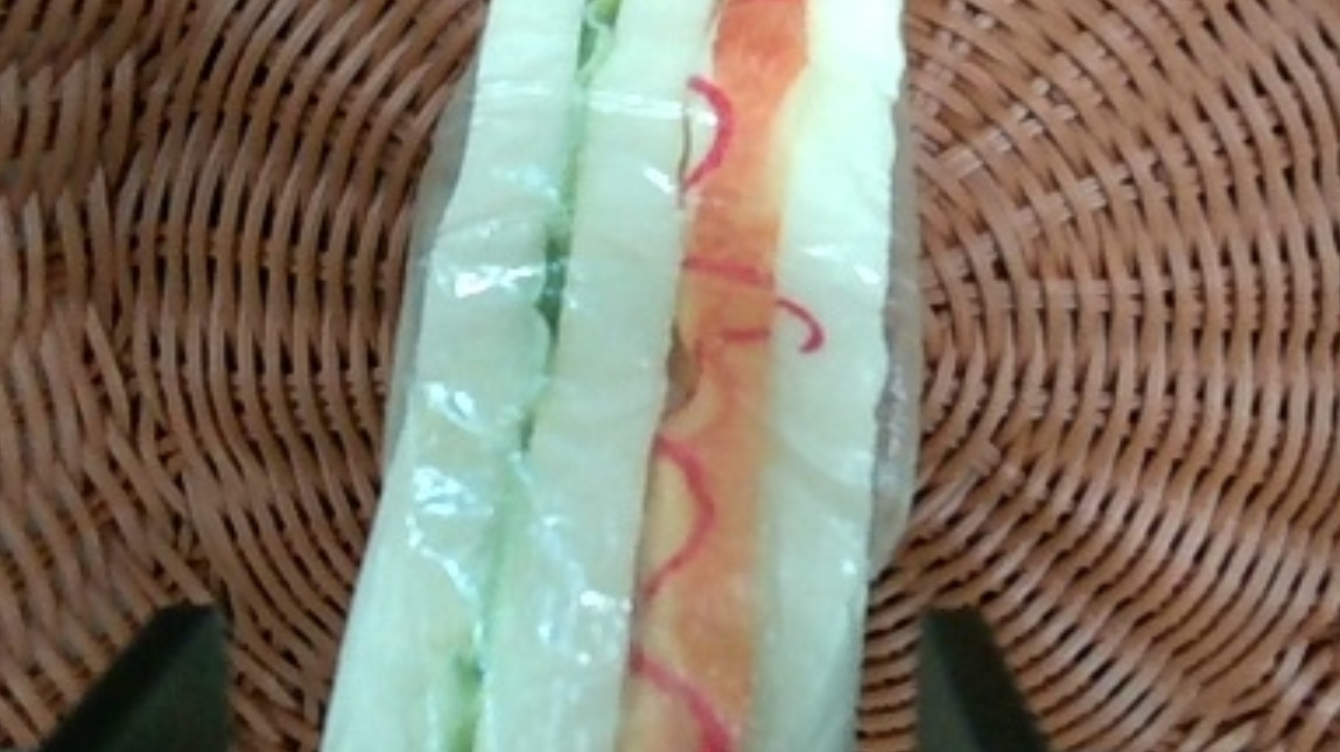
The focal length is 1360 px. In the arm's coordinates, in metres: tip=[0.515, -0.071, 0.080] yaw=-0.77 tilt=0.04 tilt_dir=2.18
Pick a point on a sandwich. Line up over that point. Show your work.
Sandwich: pixel (656, 410)
Going straight down, the gripper lands at: (580, 648)
Error right in the image: about 0.012 m
Error up in the image: about 0.037 m
Image right, in the arm's axes = (cos(yaw), sin(yaw)) = (cos(-0.77), sin(-0.77)) = (0.718, -0.696)
Image up, in the arm's axes = (-sin(yaw), cos(yaw)) = (0.696, 0.718)
Move = error right * image right + error up * image up = 0.012 * (0.718, -0.696) + 0.037 * (0.696, 0.718) = (0.034, 0.018) m
Target = tip + move = (0.515, -0.071) + (0.034, 0.018) = (0.549, -0.053) m
Distance to move = sqrt(0.034^2 + 0.018^2) = 0.038 m
Lined up to begin with (within 0.02 m)? 0.038 >= 0.02, so no
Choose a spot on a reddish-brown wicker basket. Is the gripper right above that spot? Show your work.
Reddish-brown wicker basket: pixel (40, 92)
Going straight down, the gripper lands at: (580, 648)
Error right in the image: about -0.086 m
Error up in the image: about 0.064 m
Image right, in the arm's axes = (cos(yaw), sin(yaw)) = (cos(-0.77), sin(-0.77)) = (0.718, -0.696)
Image up, in the arm's axes = (-sin(yaw), cos(yaw)) = (0.696, 0.718)
Move = error right * image right + error up * image up = -0.086 * (0.718, -0.696) + 0.064 * (0.696, 0.718) = (-0.017, 0.106) m
Target = tip + move = (0.515, -0.071) + (-0.017, 0.106) = (0.498, 0.035) m
Distance to move = sqrt((-0.017)^2 + 0.106^2) = 0.107 m
Lined up (within 0.02 m)? 0.107 >= 0.02, so no
